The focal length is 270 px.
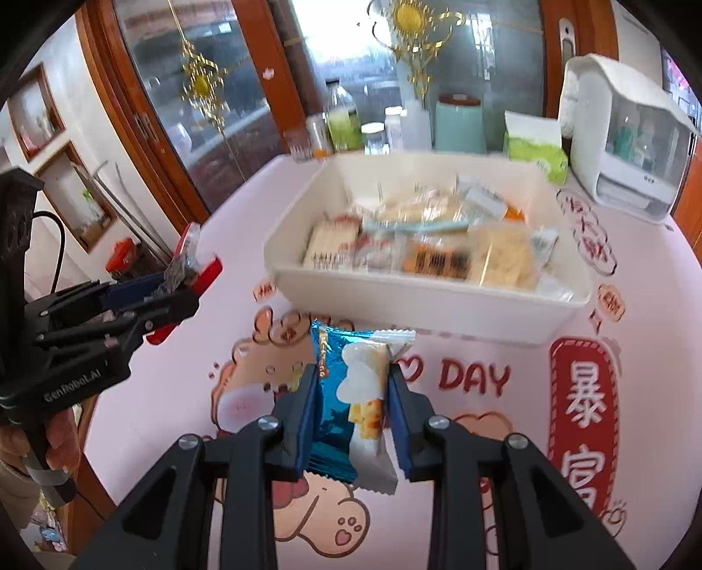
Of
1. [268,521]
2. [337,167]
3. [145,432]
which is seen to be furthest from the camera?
[337,167]

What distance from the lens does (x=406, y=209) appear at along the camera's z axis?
0.996 feet

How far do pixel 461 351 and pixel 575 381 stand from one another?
131 mm

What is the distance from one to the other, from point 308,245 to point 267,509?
12.05 inches

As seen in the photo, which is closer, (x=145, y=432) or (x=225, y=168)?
(x=145, y=432)

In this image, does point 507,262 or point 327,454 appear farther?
point 507,262

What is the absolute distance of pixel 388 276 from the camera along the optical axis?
203 mm

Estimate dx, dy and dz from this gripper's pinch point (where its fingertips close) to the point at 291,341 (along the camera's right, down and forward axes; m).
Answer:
(-0.067, 0.007, 0.160)

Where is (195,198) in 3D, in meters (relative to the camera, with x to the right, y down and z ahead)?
(-0.692, -0.456, 0.973)

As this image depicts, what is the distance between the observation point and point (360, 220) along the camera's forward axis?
1.089ft

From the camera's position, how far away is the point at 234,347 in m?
0.300

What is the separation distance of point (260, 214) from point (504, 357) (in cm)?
46.7

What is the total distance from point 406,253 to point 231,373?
23.7 cm

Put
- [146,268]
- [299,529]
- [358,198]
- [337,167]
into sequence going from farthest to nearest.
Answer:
[146,268] → [358,198] → [337,167] → [299,529]

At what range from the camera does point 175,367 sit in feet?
0.985

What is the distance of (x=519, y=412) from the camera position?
19.1 cm

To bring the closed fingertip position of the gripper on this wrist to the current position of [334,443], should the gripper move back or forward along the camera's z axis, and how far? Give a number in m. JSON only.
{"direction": "back", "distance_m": 0.035}

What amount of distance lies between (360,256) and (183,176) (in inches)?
41.14

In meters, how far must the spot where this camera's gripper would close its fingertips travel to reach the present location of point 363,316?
0.142

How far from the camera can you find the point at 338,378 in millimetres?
107

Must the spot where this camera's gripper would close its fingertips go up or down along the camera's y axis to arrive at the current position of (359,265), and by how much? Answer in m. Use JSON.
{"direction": "up", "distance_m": 0.075}

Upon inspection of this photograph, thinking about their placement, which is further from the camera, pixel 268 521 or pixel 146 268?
pixel 146 268

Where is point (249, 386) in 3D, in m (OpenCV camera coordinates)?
(-0.110, 0.091, 0.265)

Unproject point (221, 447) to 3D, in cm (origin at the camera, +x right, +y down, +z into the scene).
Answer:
(-4.0, 4.5, 6.6)

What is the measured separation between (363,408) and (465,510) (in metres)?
0.060

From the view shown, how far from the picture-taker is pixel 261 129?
66.8cm

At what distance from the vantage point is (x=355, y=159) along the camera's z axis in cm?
36.4
